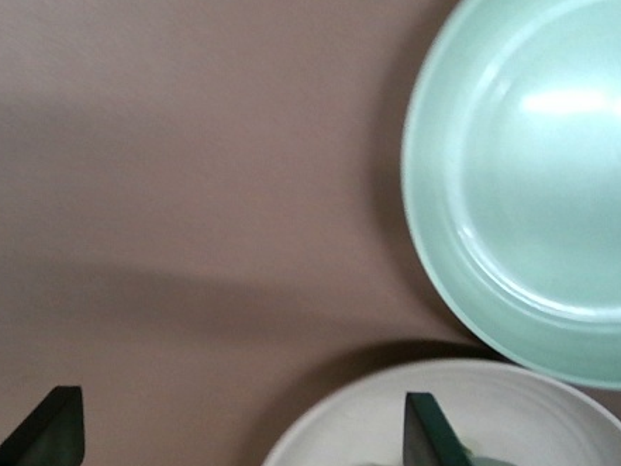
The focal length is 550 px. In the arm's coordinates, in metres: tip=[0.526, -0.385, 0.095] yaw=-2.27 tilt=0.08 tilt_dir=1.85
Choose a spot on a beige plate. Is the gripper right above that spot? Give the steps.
Beige plate: pixel (527, 417)
Going straight down, the gripper lands at: (267, 306)
Error right in the picture ≈ 0.122 m
Error up in the picture ≈ -0.050 m
Picture right, in the arm's axes = (cos(yaw), sin(yaw)) = (cos(-2.27), sin(-2.27)) = (-0.644, -0.765)
Picture up, in the arm's axes = (-sin(yaw), cos(yaw)) = (0.765, -0.644)
Move = error right * picture right + error up * picture up = 0.122 * (-0.644, -0.765) + (-0.050) * (0.765, -0.644) = (-0.117, -0.061) m
Goal = tip + move = (0.526, -0.385) + (-0.117, -0.061) = (0.409, -0.446) m
Distance to move = sqrt((-0.117)^2 + (-0.061)^2) = 0.132 m
Lined up (within 0.02 m)? 0.132 >= 0.02, so no
